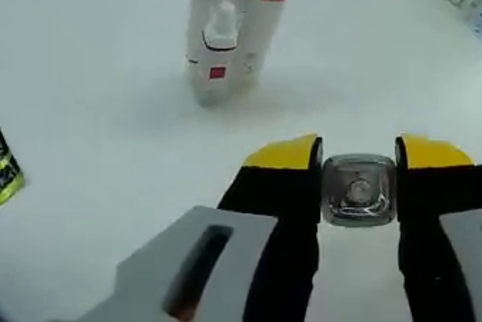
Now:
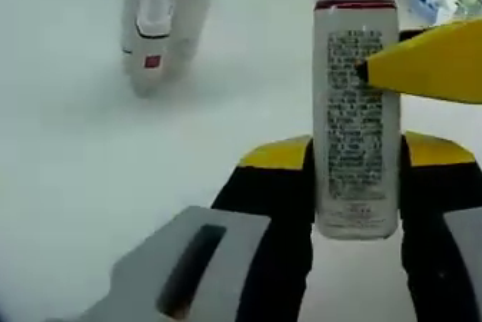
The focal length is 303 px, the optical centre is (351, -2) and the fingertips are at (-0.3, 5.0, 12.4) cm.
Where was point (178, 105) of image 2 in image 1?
[242, 115]
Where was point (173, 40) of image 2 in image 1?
[240, 53]
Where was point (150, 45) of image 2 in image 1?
[216, 56]
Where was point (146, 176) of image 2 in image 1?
[201, 181]
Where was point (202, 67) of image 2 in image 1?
[269, 80]
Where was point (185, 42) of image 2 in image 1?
[252, 55]
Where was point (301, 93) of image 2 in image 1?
[372, 112]
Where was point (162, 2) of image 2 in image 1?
[229, 16]
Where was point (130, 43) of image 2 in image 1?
[197, 54]
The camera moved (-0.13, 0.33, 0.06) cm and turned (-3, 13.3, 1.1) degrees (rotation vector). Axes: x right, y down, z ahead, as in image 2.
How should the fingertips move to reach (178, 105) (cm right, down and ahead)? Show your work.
Match in image 1: (242, 115)
Lens distortion: too large to triangulate
Depth by eye: about 25.0 cm
Right of the camera: about -17.1 cm
Down from the camera: about 10.5 cm
Offset = (right, down, depth) - fingertips = (-17.1, 10.5, 25.0) - (-0.3, 5.0, 12.4) = (-16.8, 5.5, 12.6) cm
Between the fingers? no
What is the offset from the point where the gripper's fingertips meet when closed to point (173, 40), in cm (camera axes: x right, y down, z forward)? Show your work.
Match in image 1: (240, 53)
Lens distortion: too large to triangulate
Depth by eye: about 25.5 cm
Right of the camera: about -17.2 cm
Down from the camera: about 4.0 cm
Offset = (right, down, depth) - fingertips = (-17.2, 4.0, 25.5) - (-0.3, 5.0, 12.4) = (-16.9, -1.0, 13.1) cm
Between the fingers? no
